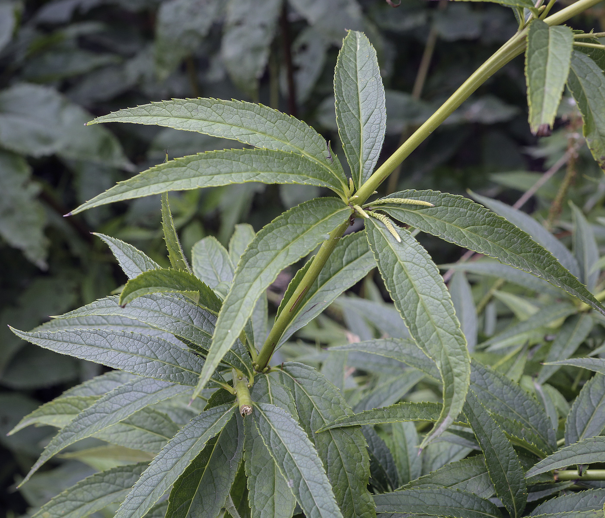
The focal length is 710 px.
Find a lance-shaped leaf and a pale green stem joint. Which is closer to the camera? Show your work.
Lance-shaped leaf: at (219, 173), depth: about 27.4 cm
Pale green stem joint: at (242, 392), depth: about 31.3 cm
Comparison: 27.4 < 31.3
Answer: lance-shaped leaf
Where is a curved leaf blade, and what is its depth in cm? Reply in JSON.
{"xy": [235, 127], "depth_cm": 29.4}
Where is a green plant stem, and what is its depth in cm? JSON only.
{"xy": [298, 295], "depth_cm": 31.7}
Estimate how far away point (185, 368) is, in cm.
31.4
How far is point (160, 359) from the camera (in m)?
0.314
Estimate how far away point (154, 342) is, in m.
0.321
